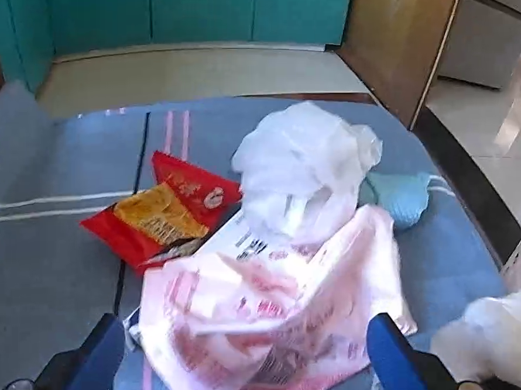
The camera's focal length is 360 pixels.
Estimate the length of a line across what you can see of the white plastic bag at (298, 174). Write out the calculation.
Physical size ≈ 6.8 cm
Edges: (239, 145), (356, 202)
Size in pixels = √((356 − 239)² + (202 − 145)²) = 130 px
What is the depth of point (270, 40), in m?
1.443
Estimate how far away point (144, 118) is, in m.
0.304
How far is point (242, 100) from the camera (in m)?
0.325
